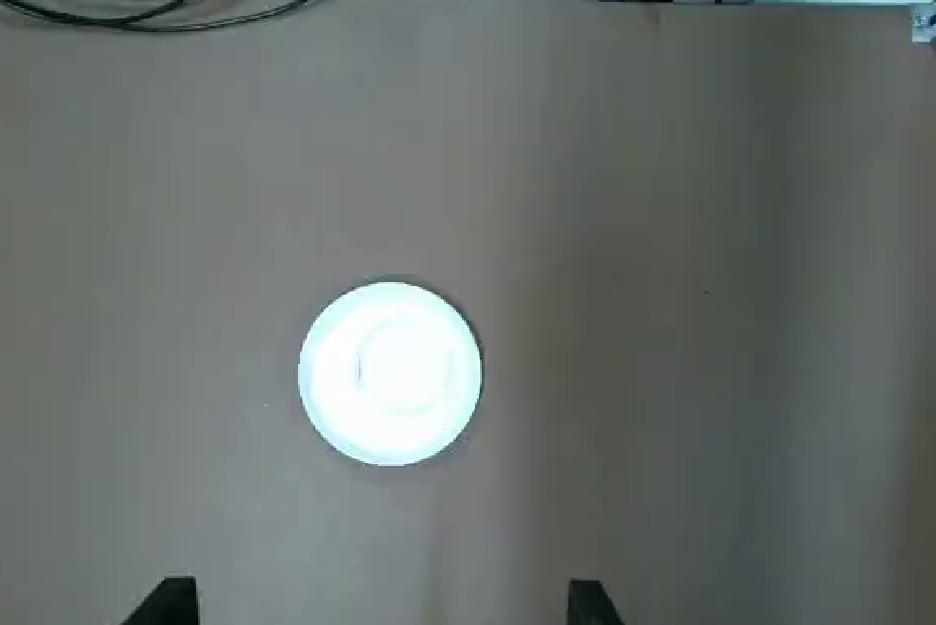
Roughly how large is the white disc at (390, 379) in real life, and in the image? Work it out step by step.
Actual size ≈ 18.5 cm
Endpoints: (390, 283), (390, 465)
Size in pixels = 465 - 283 = 182 px
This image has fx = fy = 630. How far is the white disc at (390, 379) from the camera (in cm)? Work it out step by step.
Depth = focal length * actual size / size in pixels = 630 * 18.5 / 182 = 64.0 cm
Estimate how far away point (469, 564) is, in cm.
65.5
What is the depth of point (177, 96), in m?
0.66
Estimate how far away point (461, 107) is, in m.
0.65
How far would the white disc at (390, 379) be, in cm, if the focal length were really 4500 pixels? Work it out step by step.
Depth = focal length * actual size / size in pixels = 4500 * 18.5 / 182 = 457.4 cm
